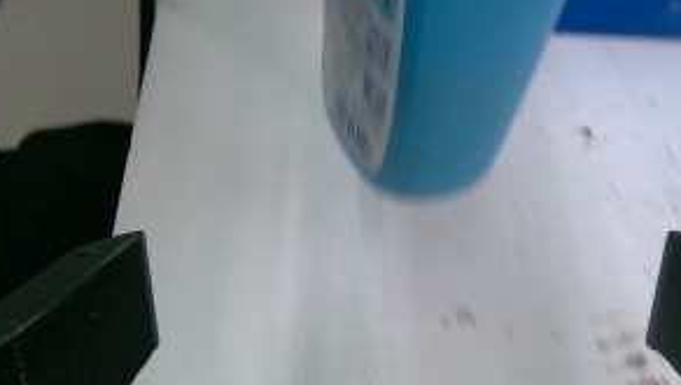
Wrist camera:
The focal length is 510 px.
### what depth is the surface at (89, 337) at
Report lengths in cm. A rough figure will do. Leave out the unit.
7

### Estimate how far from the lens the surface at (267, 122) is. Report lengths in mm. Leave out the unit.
283

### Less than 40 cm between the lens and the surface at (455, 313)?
Yes

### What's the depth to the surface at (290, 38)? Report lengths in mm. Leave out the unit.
320

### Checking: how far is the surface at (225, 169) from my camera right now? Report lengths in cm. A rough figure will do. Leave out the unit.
26

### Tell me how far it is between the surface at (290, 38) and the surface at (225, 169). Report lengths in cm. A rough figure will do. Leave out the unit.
10

